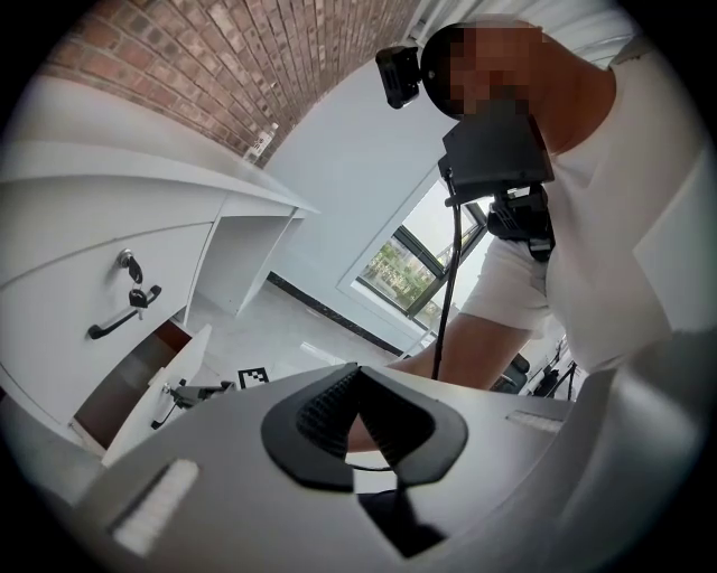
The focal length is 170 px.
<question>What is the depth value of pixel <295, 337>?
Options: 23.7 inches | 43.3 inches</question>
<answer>43.3 inches</answer>
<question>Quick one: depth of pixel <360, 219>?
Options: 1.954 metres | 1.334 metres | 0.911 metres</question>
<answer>1.334 metres</answer>
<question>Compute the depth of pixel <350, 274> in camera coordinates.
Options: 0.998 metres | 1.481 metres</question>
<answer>1.481 metres</answer>
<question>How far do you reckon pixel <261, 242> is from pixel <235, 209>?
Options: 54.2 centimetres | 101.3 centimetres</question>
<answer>54.2 centimetres</answer>
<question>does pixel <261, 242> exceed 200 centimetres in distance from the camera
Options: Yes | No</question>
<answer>No</answer>
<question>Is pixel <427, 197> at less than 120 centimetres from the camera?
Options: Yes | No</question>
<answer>No</answer>
